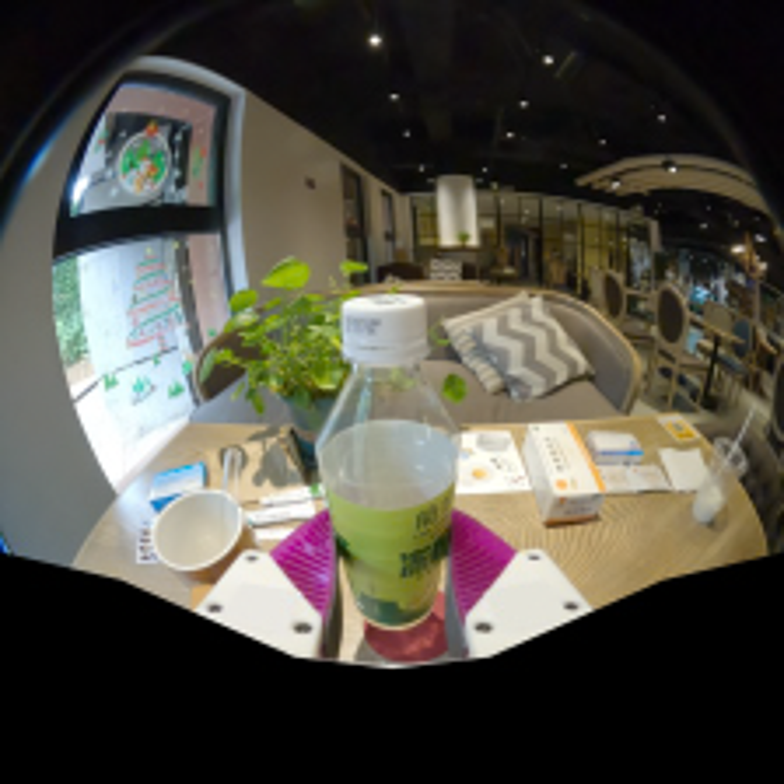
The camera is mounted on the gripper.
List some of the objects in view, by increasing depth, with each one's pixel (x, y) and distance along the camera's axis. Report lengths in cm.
1. white paper bowl: [197, 533], 20.9 cm
2. white orange box: [568, 488], 29.6 cm
3. white paper sheet: [617, 477], 34.9 cm
4. green potted plant: [295, 334], 36.7 cm
5. white paper sheet: [488, 460], 43.4 cm
6. gray sofa: [614, 386], 95.6 cm
7. gray zigzag pillow: [533, 358], 107.0 cm
8. wooden chair: [222, 376], 118.9 cm
9. wooden chair: [614, 292], 215.1 cm

